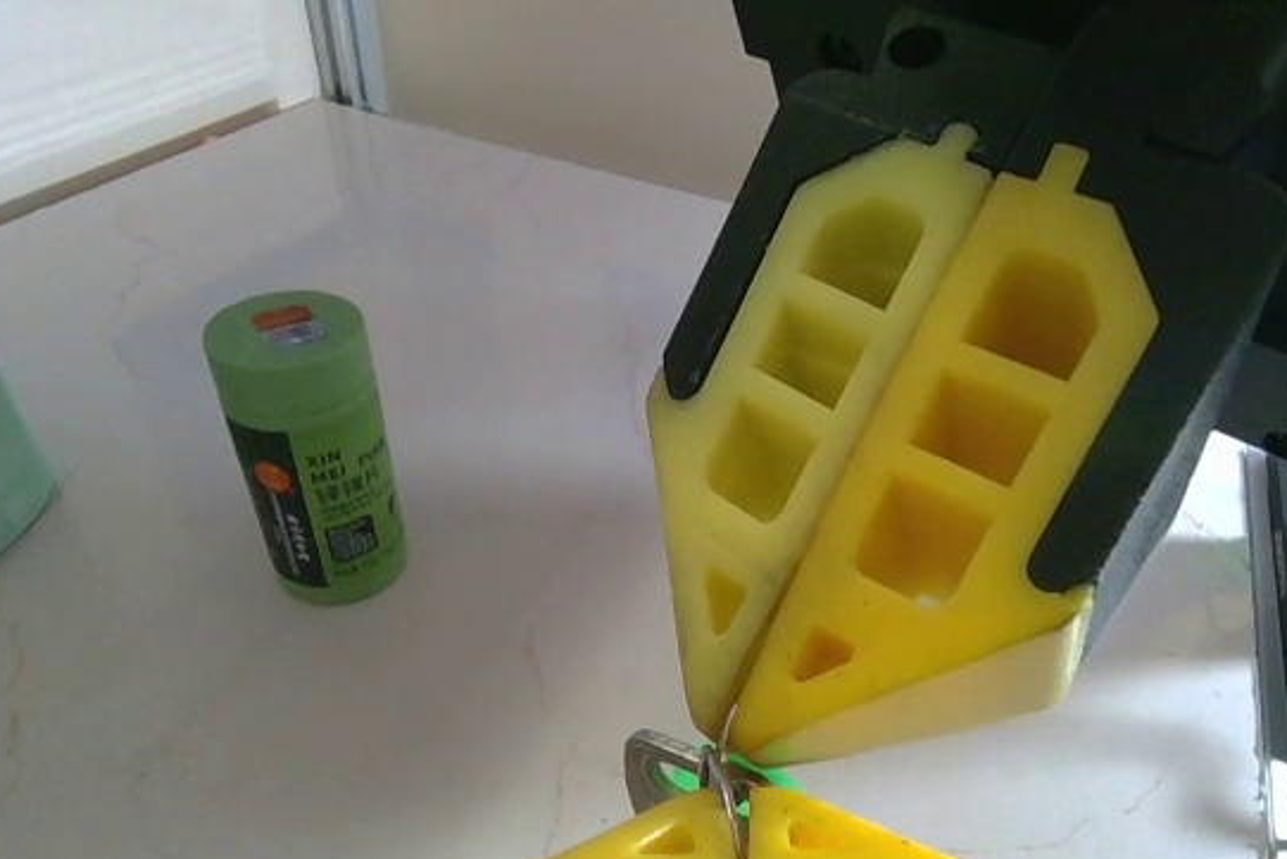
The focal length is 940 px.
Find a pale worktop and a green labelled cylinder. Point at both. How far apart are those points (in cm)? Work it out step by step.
Pale worktop: pixel (184, 710), depth ≈ 31.2 cm
Green labelled cylinder: pixel (308, 448), depth ≈ 30.5 cm
Gap in the image plane ≈ 9.9 cm
Depth gap = 31.2 - 30.5 = 0.7 cm
Straight-line distance = sqrt(gap in the image plane^2 + depth gap^2) = sqrt(9.9^2 + 0.7^2) = 9.9 cm
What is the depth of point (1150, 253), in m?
0.081
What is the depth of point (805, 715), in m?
0.091
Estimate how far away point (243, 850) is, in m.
0.278
